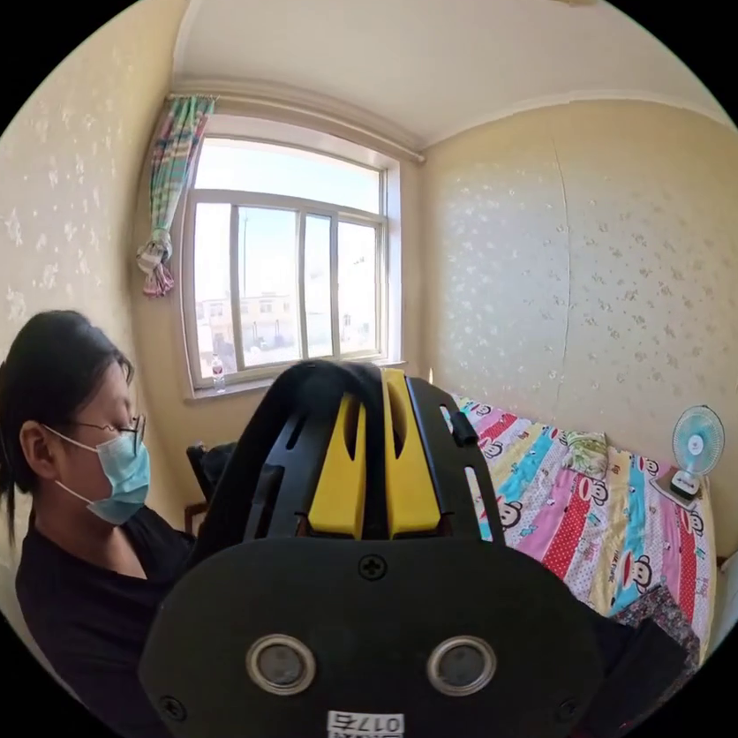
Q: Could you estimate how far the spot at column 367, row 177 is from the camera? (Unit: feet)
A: 7.2ft
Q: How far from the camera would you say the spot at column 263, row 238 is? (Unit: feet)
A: 5.8ft
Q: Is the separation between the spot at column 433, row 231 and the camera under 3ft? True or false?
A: False
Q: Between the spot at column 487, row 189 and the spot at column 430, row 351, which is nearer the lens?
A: The spot at column 487, row 189
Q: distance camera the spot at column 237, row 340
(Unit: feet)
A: 5.9ft
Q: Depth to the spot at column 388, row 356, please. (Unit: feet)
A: 8.4ft
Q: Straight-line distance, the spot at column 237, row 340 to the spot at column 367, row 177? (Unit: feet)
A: 6.9ft
